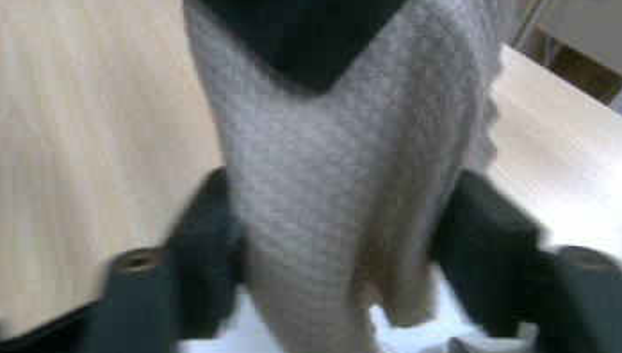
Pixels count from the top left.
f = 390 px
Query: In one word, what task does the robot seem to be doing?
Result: Unclear
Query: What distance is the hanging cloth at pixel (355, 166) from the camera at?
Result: approx. 8.0 centimeters
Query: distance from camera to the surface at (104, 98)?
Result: approx. 27.8 centimeters
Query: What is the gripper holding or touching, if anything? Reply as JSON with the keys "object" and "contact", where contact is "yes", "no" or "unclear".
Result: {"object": "grey textured cloth", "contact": "unclear"}
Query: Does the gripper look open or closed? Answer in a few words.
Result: Partly open, jaws apart
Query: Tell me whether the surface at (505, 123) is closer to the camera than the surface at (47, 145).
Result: nope
